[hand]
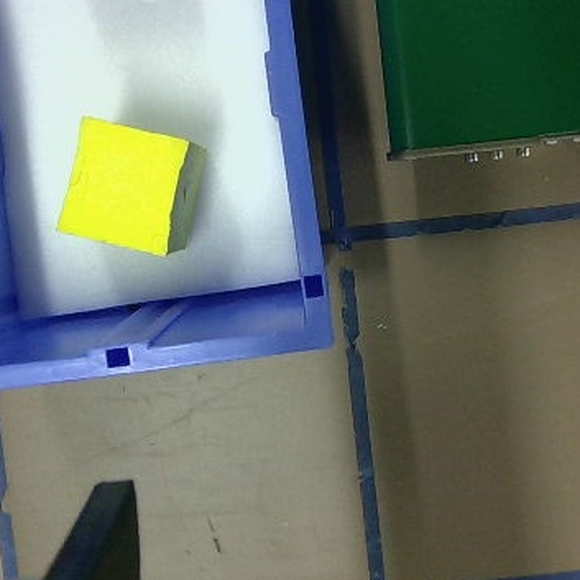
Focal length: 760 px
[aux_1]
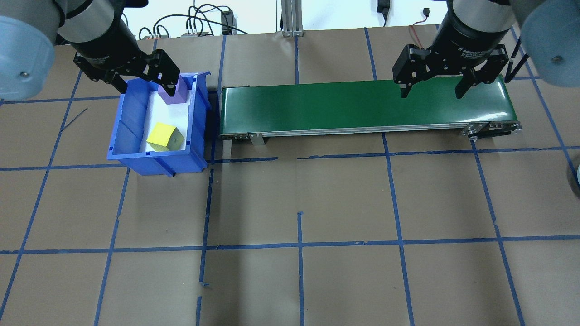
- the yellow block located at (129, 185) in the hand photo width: 2 inches
